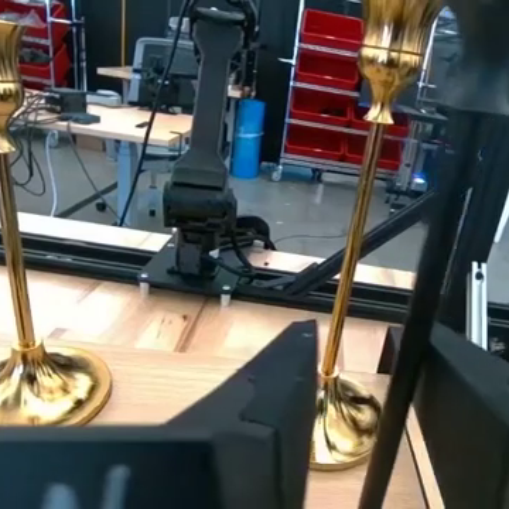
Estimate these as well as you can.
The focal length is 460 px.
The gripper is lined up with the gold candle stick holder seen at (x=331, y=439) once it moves 7 millimetres left and 99 millimetres down.
